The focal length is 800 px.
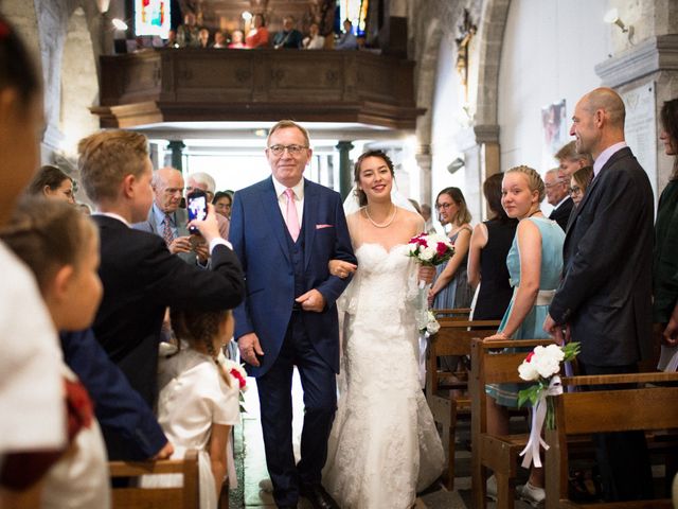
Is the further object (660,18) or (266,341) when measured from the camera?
(660,18)

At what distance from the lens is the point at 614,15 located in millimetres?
7645

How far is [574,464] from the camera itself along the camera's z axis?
4922 millimetres

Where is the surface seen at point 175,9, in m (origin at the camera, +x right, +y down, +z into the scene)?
(-3.77, -5.65, 18.53)

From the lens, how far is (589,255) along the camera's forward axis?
3.52m

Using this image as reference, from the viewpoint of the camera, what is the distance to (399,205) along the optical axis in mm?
5086

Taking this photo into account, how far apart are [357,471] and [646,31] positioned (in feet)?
16.8

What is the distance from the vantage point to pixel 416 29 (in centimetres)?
1689

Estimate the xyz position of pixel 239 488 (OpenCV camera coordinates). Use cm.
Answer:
(-59, 139, 480)

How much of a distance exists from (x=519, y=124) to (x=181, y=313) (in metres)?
10.1

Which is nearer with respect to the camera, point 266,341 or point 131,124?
point 266,341

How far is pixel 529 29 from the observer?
1146cm

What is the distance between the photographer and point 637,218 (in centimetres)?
354

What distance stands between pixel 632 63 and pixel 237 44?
12.8 metres

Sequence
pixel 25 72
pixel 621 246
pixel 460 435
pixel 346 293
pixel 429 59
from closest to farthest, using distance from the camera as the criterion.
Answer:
pixel 25 72 < pixel 621 246 < pixel 346 293 < pixel 460 435 < pixel 429 59

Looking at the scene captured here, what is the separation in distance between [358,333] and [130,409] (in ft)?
8.08

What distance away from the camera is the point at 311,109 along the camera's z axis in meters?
15.3

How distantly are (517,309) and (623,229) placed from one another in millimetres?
913

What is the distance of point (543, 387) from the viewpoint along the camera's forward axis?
3.25m

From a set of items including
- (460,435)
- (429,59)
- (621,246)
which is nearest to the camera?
(621,246)

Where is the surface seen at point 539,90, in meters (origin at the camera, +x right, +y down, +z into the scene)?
(2.75, -2.24, 11.03)

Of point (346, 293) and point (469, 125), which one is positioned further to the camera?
point (469, 125)

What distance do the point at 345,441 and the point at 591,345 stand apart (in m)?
1.46
